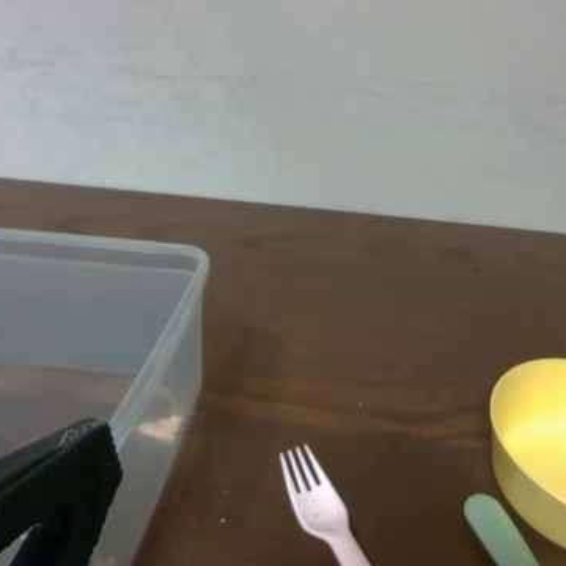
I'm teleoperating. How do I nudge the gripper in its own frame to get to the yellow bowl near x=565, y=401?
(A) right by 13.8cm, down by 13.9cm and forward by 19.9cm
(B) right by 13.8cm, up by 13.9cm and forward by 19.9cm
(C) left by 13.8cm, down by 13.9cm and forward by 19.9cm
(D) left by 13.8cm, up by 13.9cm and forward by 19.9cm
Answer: A
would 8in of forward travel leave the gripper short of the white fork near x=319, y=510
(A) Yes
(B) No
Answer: B
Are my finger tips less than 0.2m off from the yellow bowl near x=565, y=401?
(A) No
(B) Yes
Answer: A
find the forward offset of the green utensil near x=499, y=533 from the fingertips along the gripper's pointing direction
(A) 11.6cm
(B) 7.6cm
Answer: A
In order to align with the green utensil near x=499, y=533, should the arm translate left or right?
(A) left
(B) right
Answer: B
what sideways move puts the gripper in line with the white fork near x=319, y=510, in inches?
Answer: left by 0.7in
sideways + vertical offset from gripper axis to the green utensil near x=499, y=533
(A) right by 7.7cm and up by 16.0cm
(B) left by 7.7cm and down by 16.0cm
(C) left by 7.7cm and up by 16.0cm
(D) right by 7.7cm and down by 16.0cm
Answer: D
